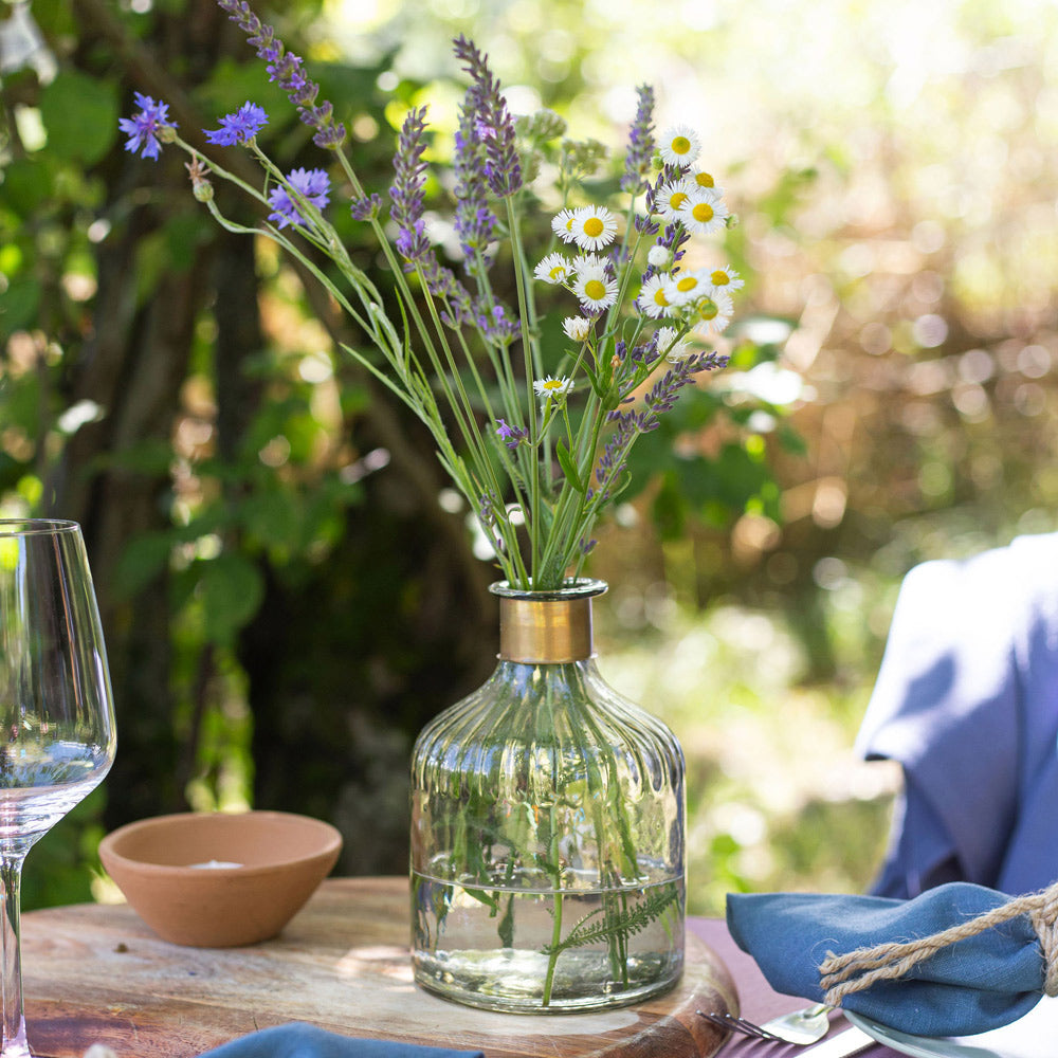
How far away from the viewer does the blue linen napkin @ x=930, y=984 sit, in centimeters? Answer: Estimated at 68.6 cm.
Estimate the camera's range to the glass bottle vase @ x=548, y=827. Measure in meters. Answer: The glass bottle vase @ x=548, y=827 sits about 0.699 m away.
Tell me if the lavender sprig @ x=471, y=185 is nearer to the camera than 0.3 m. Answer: nope
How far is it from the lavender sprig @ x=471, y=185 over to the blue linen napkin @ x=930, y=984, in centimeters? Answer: I'd say 33.4 cm.
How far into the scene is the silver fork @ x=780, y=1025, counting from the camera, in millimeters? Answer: It's 720 mm away.
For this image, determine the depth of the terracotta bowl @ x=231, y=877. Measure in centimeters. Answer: I'd estimate 77.7 cm.
